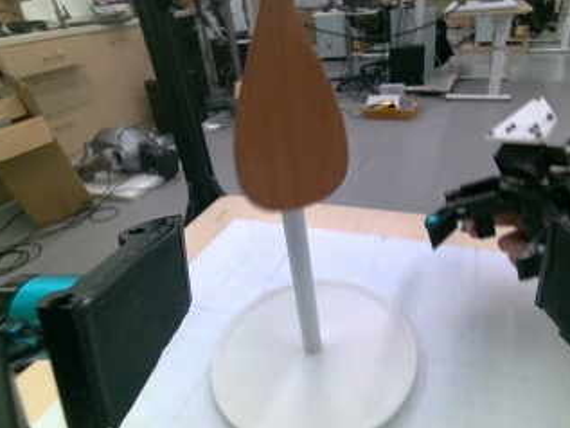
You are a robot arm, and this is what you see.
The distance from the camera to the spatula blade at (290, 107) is 9.6 inches.
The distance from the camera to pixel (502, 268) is 18.4 inches.
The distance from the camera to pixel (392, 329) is 15.8 inches.
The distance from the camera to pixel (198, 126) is 54.8 inches.
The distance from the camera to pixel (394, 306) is 16.8 inches.
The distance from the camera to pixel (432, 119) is 106.0 inches.
